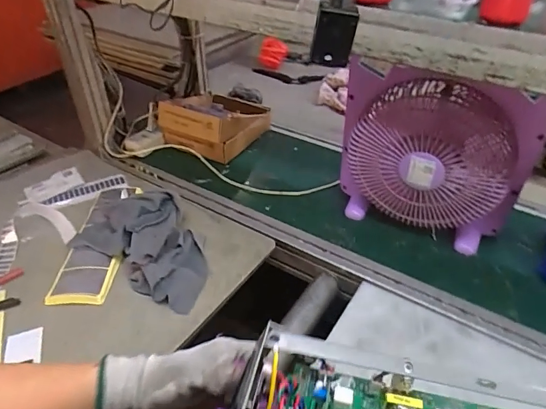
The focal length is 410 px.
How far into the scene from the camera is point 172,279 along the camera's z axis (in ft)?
2.131

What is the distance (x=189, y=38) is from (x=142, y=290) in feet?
2.208

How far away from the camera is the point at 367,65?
2.184 feet

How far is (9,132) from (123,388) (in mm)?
829

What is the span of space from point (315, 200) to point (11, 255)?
1.829 feet

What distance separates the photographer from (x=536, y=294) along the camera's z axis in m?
0.689

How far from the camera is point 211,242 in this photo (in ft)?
2.456

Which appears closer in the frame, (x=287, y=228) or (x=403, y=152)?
(x=403, y=152)

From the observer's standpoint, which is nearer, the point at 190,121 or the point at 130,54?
the point at 190,121

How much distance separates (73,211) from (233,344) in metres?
0.573

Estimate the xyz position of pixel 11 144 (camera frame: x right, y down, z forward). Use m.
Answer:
(-0.572, -0.132, 0.928)

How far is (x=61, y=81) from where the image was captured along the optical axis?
2348 millimetres

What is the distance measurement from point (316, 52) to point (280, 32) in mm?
247

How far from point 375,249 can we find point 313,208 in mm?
157

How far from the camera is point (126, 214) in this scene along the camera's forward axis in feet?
2.380

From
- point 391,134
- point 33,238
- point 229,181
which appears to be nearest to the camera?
point 391,134

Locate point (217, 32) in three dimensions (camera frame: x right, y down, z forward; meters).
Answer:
(-0.174, -0.540, 1.304)

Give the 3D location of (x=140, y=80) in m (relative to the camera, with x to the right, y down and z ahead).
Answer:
(-0.422, -0.397, 1.339)

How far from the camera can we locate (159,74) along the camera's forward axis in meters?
1.257

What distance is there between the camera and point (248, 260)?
2.312 feet

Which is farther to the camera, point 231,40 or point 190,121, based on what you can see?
point 231,40

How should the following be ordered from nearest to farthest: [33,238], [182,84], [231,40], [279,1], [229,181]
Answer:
[279,1]
[33,238]
[229,181]
[182,84]
[231,40]

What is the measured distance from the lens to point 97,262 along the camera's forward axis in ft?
2.281
